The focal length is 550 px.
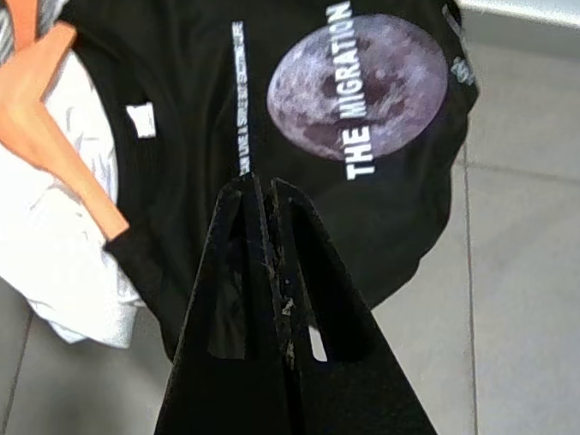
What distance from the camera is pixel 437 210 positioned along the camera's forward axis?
43.7 centimetres

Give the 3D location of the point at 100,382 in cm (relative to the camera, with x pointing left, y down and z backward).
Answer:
(24.2, 21.1, -69.2)

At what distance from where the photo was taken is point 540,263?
886 mm

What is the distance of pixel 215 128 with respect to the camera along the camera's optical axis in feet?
1.453

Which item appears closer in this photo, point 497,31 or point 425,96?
point 425,96

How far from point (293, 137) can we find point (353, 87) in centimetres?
6.1

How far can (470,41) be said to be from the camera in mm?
989

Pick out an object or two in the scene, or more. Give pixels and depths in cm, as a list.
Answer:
- T-shirt [265, 72]: 46.2 cm

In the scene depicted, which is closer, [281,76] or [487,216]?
[281,76]

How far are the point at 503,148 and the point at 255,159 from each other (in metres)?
0.632

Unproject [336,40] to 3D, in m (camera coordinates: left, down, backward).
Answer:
(-0.037, -0.144, -0.458)

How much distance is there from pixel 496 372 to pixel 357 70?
1.813 ft

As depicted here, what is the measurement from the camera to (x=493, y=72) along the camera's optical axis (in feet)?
3.234

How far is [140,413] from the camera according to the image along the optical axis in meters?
0.690

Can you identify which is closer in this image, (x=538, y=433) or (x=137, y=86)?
(x=137, y=86)

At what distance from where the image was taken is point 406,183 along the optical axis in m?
0.414

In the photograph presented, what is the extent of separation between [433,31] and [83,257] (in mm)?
317

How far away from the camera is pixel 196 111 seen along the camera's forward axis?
443 mm
